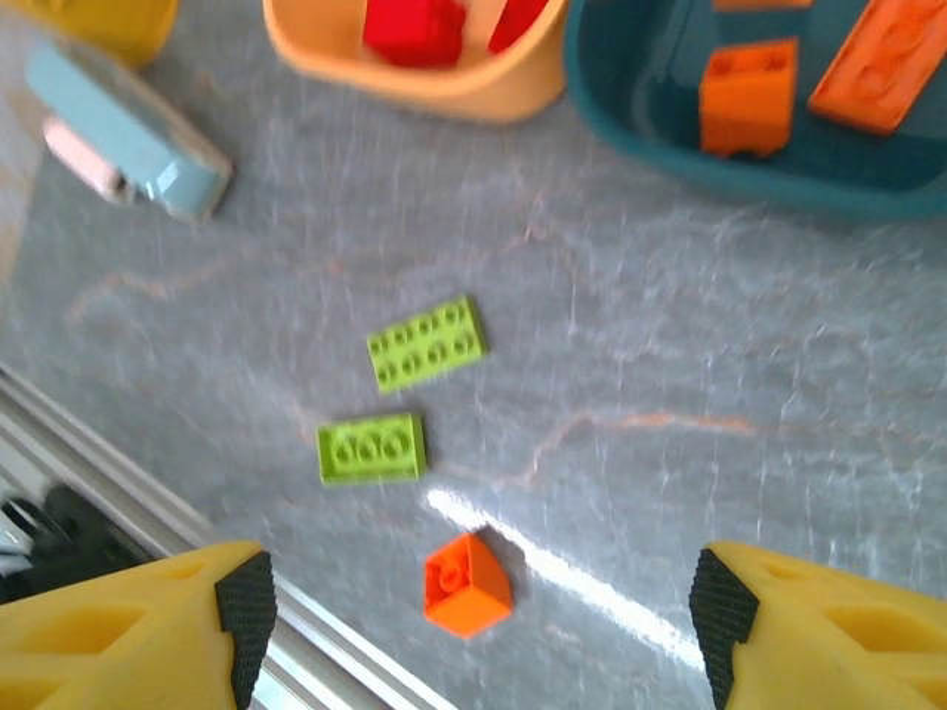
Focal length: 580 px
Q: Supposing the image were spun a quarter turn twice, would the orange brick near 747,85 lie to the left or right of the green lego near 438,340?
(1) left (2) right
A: (1)
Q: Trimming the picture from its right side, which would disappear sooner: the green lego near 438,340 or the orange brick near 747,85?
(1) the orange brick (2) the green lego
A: (1)
